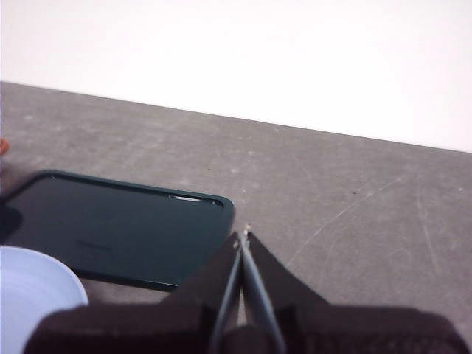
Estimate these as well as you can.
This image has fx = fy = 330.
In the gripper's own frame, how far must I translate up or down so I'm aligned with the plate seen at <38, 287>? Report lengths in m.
down: 0.118 m

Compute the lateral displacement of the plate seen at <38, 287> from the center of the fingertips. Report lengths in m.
left: 0.172 m

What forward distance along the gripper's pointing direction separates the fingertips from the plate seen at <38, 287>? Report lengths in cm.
12.5 cm

